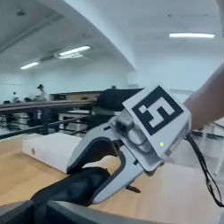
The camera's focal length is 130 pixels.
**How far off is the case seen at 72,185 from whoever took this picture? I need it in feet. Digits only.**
0.6

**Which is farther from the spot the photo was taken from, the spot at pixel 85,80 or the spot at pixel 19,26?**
spot at pixel 85,80

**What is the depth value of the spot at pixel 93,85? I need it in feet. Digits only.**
17.5

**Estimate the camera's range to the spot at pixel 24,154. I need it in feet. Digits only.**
1.5

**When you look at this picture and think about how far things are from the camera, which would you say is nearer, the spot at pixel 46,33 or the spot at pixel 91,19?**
spot at pixel 91,19

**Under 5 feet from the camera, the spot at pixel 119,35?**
no

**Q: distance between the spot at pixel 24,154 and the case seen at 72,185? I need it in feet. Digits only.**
1.4

